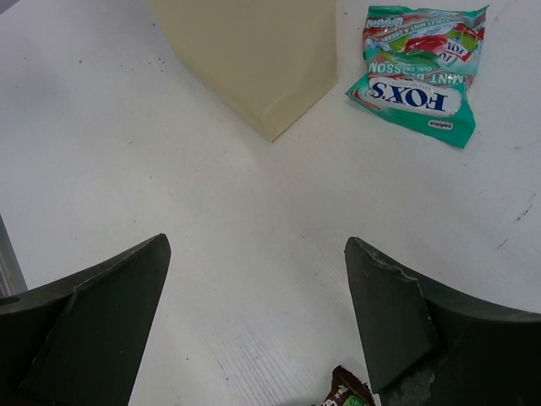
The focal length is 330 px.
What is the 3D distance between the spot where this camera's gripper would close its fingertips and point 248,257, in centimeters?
20.4

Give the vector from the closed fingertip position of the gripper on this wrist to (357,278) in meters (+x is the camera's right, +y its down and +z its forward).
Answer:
(0.041, 0.011, -0.018)

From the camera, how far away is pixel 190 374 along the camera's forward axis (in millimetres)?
323

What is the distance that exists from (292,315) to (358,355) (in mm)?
69

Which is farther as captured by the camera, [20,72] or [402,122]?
[20,72]

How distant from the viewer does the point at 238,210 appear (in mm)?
370

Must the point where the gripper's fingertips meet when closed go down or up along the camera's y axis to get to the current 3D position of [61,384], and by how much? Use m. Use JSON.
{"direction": "down", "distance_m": 0.024}

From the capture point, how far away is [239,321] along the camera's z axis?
0.329m

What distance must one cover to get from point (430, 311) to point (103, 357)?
8.7 cm

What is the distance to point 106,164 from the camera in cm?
43.6

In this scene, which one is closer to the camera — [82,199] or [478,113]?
[478,113]

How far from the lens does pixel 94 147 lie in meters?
0.451

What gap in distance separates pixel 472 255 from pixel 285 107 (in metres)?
0.239

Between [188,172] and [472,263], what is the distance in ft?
1.040

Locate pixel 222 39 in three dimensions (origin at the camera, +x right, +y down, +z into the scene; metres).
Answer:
(-0.041, -0.143, 0.280)

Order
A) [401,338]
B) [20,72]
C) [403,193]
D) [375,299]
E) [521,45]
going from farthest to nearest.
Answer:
1. [20,72]
2. [521,45]
3. [403,193]
4. [375,299]
5. [401,338]

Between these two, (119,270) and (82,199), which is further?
(82,199)

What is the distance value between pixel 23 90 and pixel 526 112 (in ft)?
2.280

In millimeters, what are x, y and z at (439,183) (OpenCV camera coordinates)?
(170, -25, 330)

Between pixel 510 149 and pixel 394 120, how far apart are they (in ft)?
0.379

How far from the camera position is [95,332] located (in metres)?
0.088

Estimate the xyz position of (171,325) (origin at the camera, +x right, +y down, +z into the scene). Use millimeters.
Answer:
(-104, 122, 344)

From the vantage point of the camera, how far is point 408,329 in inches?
3.28

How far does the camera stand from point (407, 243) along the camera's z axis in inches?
12.53

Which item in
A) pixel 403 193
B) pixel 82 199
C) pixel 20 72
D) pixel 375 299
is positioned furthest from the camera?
pixel 20 72

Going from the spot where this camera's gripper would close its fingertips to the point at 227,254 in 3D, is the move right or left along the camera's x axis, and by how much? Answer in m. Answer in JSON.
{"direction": "left", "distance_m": 0.040}

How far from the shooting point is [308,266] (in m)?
0.332
